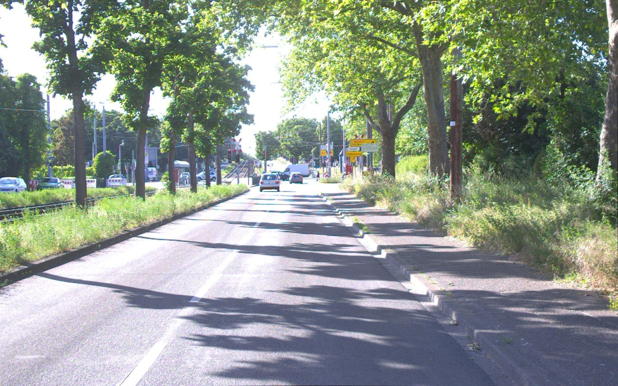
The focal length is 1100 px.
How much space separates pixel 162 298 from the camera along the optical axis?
13.2m

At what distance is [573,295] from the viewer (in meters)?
12.2

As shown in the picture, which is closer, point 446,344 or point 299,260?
point 446,344

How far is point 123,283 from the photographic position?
14.8 meters

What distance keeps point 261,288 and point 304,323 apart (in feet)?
10.8

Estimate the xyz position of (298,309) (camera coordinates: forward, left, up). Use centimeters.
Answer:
(1206, 10, -131)

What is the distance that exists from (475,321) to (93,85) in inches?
741

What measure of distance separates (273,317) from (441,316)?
179cm

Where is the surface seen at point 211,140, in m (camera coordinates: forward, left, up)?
(68.18, 5.90, 3.02)

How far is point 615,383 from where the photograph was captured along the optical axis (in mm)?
7442

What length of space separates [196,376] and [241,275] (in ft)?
25.7

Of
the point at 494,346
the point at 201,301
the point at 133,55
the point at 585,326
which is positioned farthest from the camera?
the point at 133,55

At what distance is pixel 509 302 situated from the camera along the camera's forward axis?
1190 cm

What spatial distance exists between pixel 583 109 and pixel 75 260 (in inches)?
1048

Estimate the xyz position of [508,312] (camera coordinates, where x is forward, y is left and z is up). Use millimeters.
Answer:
(10995, -2004, -1227)

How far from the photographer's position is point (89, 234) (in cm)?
2106

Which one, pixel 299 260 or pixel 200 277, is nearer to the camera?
pixel 200 277

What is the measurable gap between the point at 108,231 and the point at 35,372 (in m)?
14.6

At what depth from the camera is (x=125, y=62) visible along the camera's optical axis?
2985 centimetres

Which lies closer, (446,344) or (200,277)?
(446,344)

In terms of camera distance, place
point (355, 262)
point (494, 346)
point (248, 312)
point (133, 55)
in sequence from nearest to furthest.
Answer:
point (494, 346) < point (248, 312) < point (355, 262) < point (133, 55)

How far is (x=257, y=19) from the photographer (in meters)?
33.7

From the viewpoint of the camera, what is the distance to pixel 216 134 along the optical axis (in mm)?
67926
